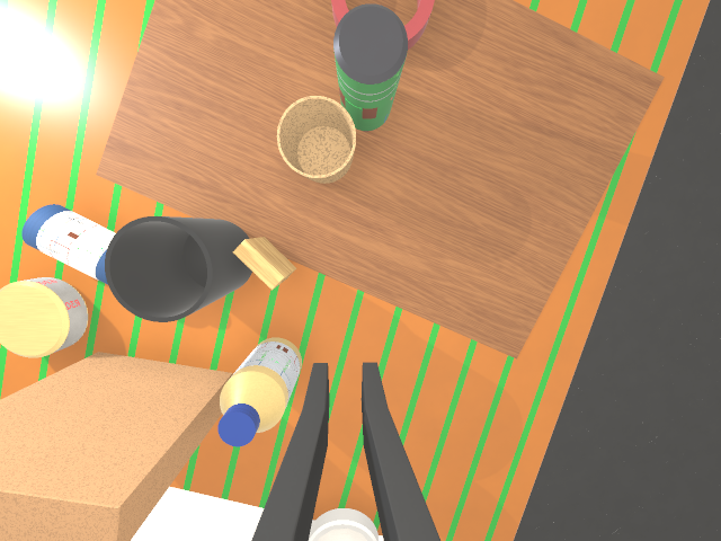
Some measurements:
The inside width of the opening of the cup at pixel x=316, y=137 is 6.6 cm.
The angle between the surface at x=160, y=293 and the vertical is 0°.
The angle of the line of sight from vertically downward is 7°.
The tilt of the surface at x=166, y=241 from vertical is 0°.
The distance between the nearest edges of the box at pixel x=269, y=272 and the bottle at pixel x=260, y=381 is 7.1 cm.
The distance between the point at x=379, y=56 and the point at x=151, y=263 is 27.2 cm.
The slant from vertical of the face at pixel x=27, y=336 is 90°.
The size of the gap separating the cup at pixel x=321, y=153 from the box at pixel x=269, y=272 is 7.9 cm.
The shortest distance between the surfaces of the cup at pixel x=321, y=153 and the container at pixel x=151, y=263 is 8.9 cm.
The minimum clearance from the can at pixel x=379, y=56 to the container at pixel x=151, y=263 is 16.5 cm.
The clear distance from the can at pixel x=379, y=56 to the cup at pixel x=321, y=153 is 0.6 cm.
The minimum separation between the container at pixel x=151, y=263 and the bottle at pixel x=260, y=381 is 6.7 cm.
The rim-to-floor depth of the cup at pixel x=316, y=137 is 7.1 cm.
